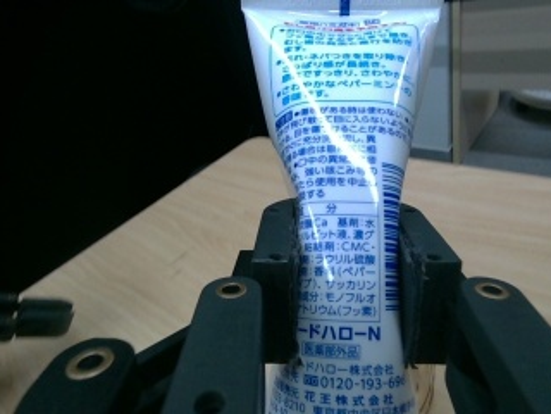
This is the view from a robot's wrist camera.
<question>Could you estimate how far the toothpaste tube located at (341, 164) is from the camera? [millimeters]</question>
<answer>89 mm</answer>
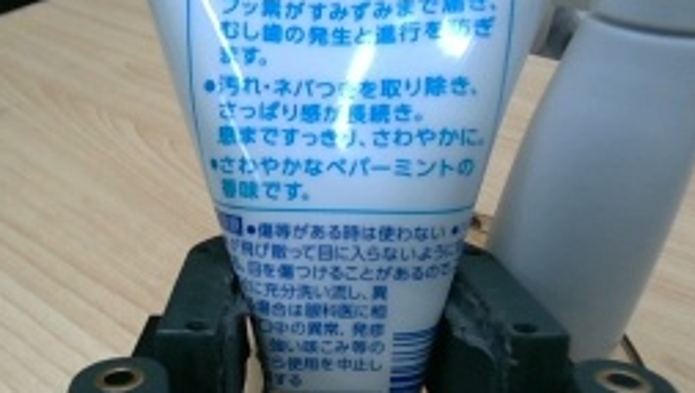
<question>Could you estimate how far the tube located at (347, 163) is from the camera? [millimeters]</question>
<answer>78 mm</answer>
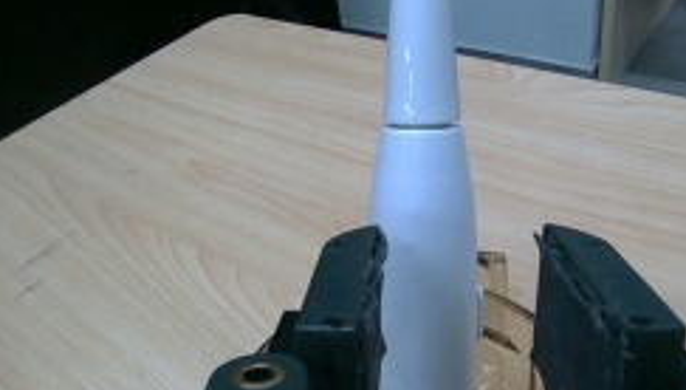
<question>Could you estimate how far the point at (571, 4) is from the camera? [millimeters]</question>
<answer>1300 mm</answer>
